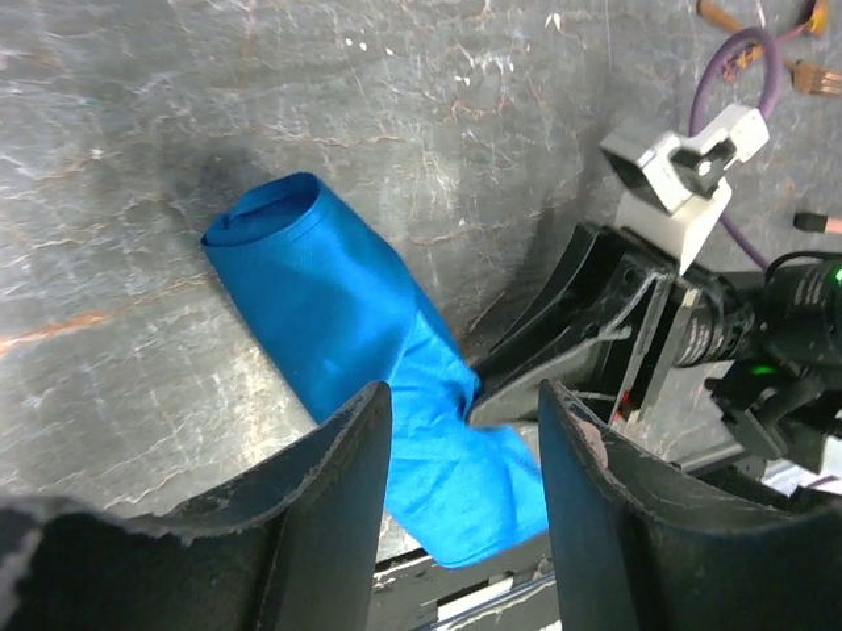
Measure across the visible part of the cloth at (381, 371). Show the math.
Actual span: about 7.0 cm
Opposite edges: (315, 418), (446, 326)
Span in the image = sqrt((446 - 315)^2 + (418 - 326)^2) = 160 px
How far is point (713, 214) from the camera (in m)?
0.28
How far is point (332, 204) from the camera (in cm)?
21.5
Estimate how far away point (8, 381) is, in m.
0.21
